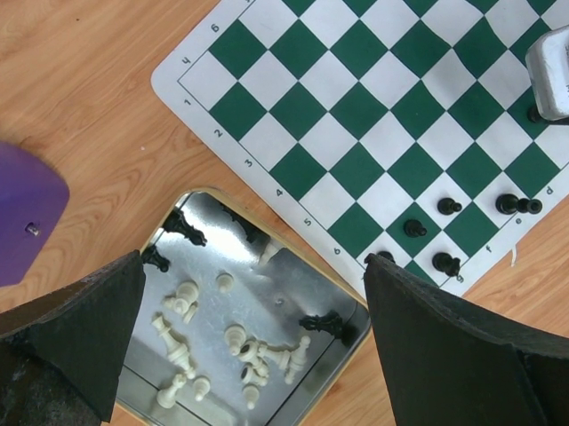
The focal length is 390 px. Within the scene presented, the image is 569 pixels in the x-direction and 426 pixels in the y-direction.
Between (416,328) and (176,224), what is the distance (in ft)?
0.819

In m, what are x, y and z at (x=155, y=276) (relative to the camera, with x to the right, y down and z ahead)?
(-0.116, 0.057, 0.337)

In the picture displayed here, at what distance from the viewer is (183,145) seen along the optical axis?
1.092ft

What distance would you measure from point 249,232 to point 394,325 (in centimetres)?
22.0

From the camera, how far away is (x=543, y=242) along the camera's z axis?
1.191 ft

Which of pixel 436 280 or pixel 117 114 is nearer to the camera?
pixel 117 114

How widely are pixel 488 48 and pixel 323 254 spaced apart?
0.751ft

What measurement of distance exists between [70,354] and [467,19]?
0.384 metres

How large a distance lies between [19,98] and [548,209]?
0.480 meters

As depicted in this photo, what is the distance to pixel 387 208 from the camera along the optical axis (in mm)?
349

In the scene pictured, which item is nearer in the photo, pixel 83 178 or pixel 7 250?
pixel 7 250

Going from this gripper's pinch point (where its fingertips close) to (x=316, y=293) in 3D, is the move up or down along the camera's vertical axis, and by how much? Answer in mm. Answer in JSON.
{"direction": "down", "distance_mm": 53}

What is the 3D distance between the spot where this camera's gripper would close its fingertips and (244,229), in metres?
0.190

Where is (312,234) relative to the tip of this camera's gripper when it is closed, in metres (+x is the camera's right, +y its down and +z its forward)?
(0.036, 0.001, 0.197)

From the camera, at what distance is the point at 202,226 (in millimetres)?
336

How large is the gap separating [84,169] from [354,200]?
240mm

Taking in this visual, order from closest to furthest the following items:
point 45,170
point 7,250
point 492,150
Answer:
1. point 7,250
2. point 45,170
3. point 492,150

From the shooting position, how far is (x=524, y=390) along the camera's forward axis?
0.210 feet

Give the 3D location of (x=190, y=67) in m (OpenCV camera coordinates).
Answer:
(-0.081, -0.126, 0.328)

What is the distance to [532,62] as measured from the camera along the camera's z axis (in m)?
0.201

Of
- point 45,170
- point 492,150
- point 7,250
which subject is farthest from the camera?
point 492,150

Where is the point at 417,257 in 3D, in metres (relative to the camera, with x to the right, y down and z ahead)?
(0.119, 0.041, 0.354)

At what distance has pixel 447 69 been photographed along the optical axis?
0.343m

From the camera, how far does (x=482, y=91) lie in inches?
13.65

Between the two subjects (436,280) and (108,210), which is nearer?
(108,210)

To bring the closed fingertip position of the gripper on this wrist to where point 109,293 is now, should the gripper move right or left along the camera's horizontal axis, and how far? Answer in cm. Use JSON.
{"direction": "left", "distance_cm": 4.0}

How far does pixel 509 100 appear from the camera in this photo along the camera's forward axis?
1.145 ft
